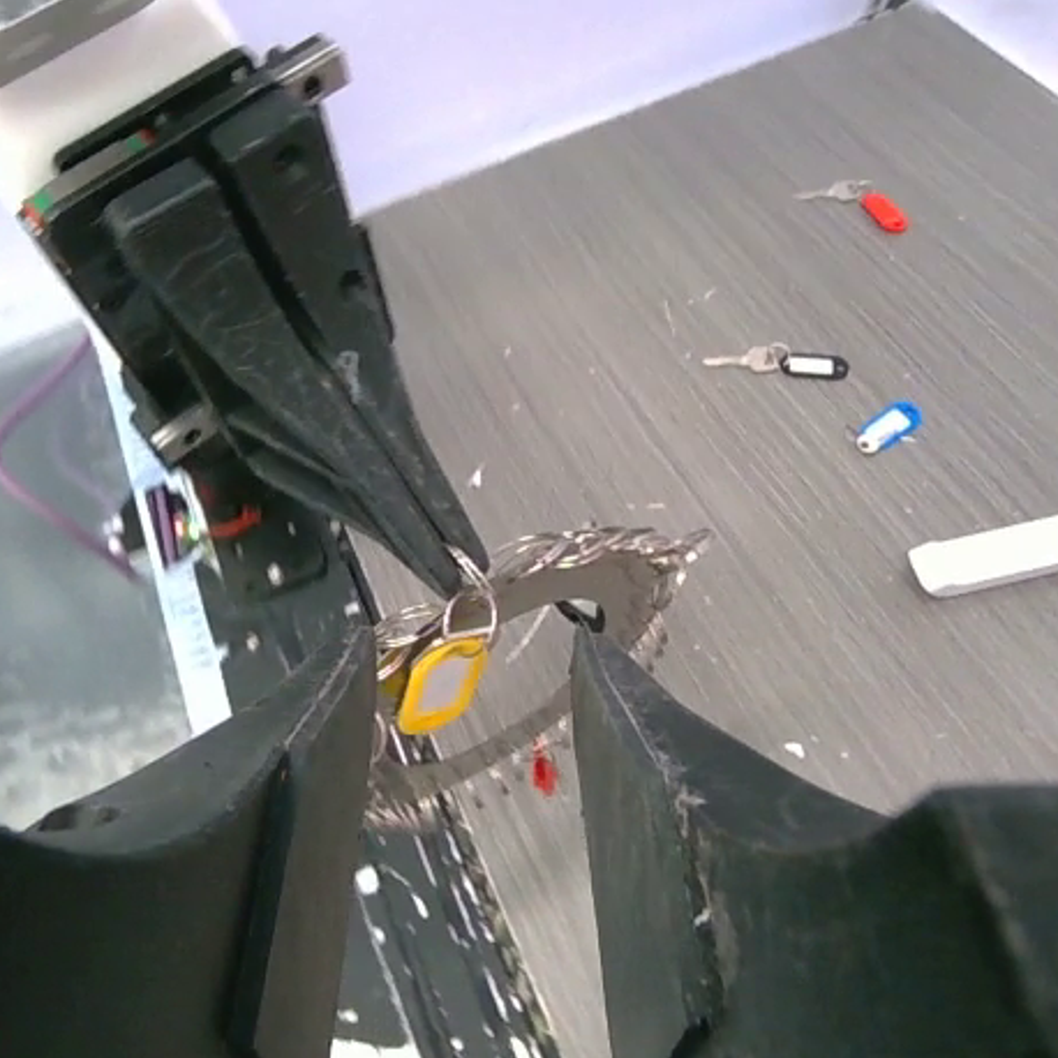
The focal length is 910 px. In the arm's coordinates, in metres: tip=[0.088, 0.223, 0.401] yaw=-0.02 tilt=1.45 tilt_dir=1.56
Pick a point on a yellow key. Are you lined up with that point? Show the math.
Yellow key: at (446, 668)
Spot straight below the gripper: (580, 975)
Error right in the image ≈ -0.020 m
Error up in the image ≈ 0.039 m
Image right, in the arm's axes = (cos(yaw), sin(yaw)) = (cos(-0.02), sin(-0.02)) = (1.000, -0.020)
Image up, in the arm's axes = (-sin(yaw), cos(yaw)) = (0.020, 1.000)
Move = error right · image right + error up · image up = -0.020 · (1.000, -0.020) + 0.039 · (0.020, 1.000) = (-0.019, 0.039) m
Goal = tip + move = (0.088, 0.223) + (-0.019, 0.039) = (0.069, 0.262) m
Length of the move = √((-0.019)² + 0.039²) = 0.043 m
Lined up (within 0.02 m)? 0.043 ≥ 0.02, so no
